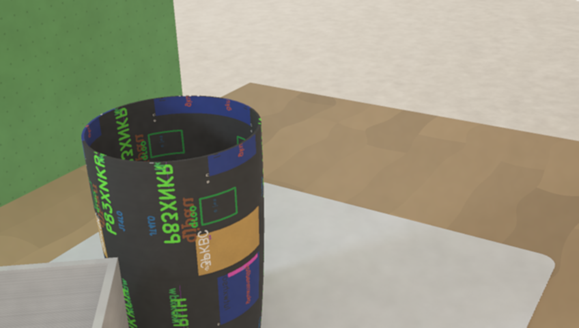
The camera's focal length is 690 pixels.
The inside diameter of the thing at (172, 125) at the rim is 12.4 centimeters.
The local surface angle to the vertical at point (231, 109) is 0°.
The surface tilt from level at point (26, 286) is 90°.
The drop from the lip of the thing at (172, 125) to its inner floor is 18.2 centimeters.
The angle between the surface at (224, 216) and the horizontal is 89°.
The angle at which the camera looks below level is 25°.
